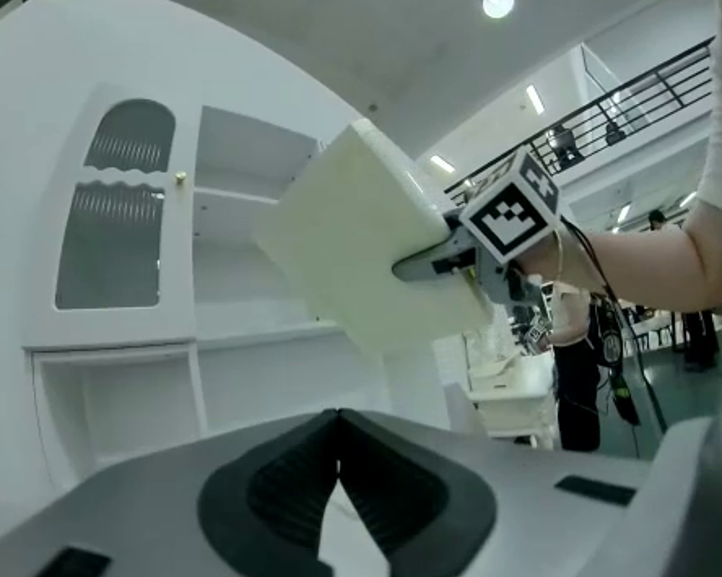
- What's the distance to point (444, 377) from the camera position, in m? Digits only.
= 1.206
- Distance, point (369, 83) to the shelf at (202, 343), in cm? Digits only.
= 502.6
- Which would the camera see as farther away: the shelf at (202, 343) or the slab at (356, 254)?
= shelf
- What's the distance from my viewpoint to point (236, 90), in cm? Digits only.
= 84.5
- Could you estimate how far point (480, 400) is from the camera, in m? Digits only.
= 1.216
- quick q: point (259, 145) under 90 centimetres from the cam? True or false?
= true
